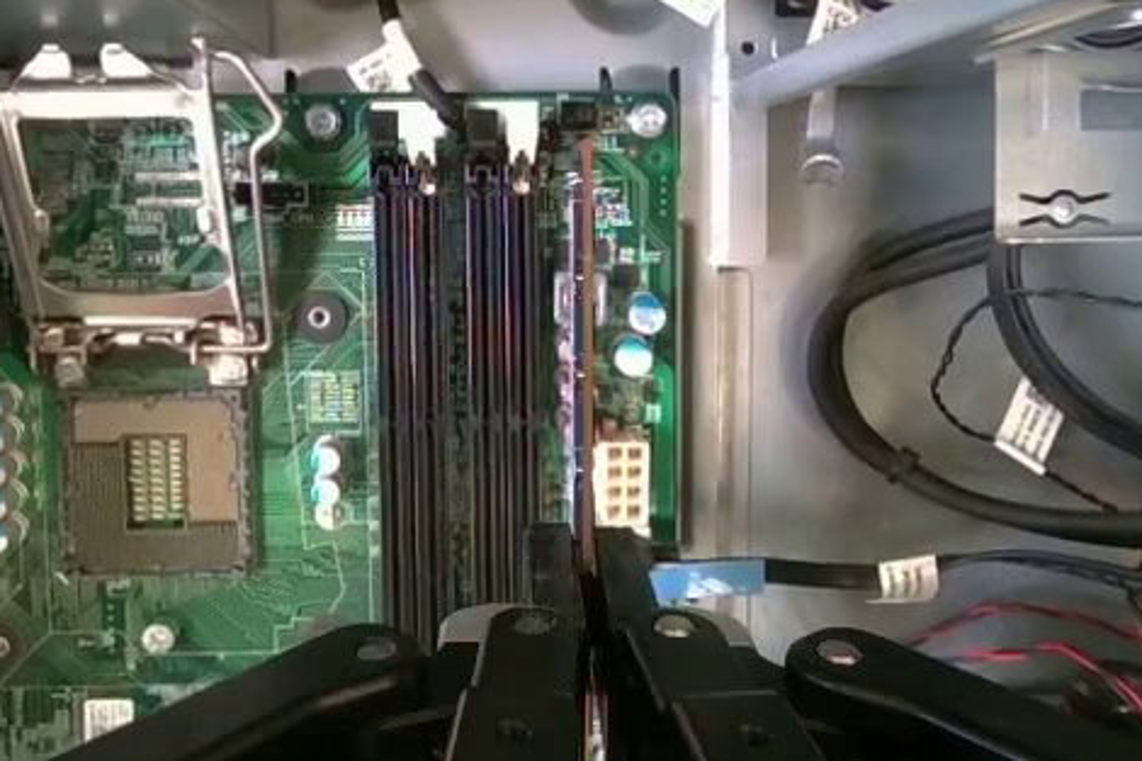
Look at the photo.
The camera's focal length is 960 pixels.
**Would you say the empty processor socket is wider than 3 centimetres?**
Yes.

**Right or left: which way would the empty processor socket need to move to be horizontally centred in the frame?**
Right.

